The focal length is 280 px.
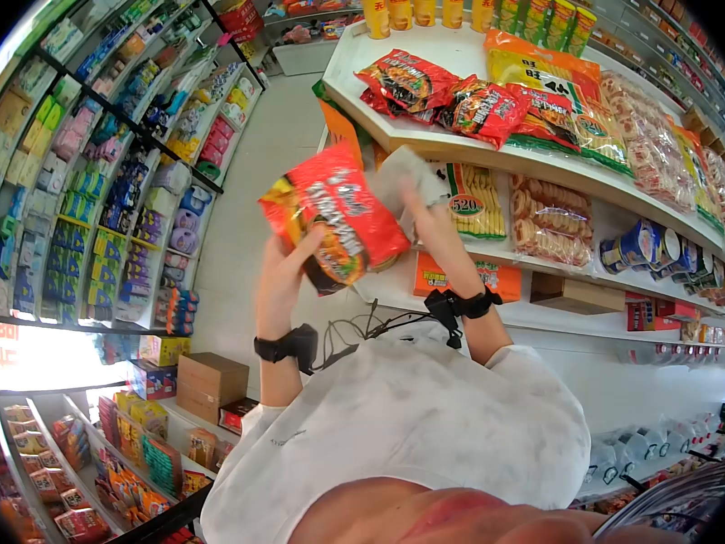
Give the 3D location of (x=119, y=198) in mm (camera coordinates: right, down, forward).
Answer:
(-1328, -417, 1052)

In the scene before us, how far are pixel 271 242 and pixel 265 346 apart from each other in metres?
0.15

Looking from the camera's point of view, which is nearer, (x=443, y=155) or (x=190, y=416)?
(x=443, y=155)

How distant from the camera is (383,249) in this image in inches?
15.19

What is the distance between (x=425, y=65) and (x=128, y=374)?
2.21 metres

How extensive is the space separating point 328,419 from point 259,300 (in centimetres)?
18.7

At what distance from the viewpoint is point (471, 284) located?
0.36m

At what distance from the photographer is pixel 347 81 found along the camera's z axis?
0.59 metres

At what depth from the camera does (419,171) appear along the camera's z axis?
0.34 meters

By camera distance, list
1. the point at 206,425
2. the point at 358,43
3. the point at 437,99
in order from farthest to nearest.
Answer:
the point at 206,425, the point at 358,43, the point at 437,99

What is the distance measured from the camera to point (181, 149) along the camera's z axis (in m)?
1.49

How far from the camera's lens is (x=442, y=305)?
1.279 feet

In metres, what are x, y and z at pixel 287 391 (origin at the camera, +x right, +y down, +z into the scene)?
(-0.116, 0.183, 0.390)

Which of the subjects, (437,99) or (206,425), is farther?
(206,425)

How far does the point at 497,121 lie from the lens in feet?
1.39

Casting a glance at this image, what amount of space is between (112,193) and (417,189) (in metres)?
1.65

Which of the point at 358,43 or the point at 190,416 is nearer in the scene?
the point at 358,43

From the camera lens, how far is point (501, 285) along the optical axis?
2.858 feet

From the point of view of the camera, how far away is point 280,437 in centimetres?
30.0

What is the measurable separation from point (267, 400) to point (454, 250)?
35.7cm

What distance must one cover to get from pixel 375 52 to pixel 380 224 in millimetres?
619

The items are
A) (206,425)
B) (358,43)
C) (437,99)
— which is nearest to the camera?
(437,99)

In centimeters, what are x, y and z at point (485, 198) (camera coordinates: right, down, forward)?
(35.3, -21.2, 72.8)
